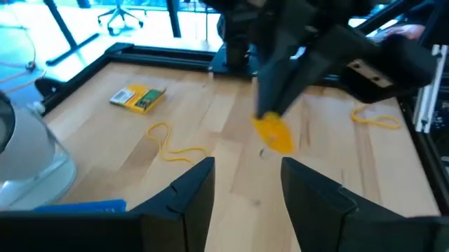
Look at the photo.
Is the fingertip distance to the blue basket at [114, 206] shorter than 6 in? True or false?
False.

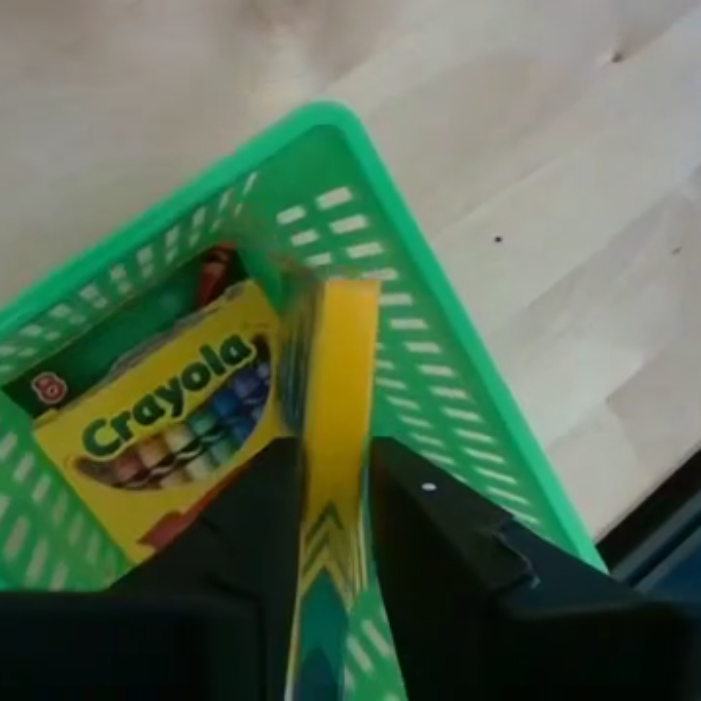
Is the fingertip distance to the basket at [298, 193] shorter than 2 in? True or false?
False.

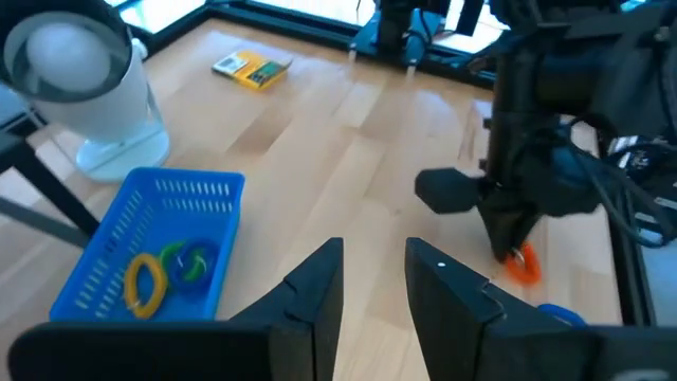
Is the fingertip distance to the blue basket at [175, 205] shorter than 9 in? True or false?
False.

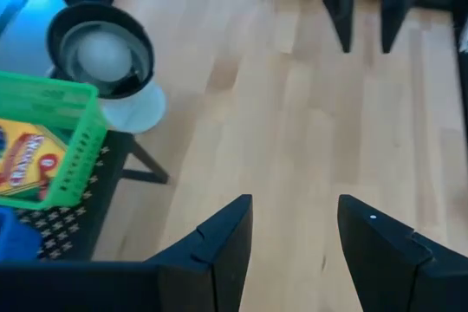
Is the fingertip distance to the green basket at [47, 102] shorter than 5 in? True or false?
False.

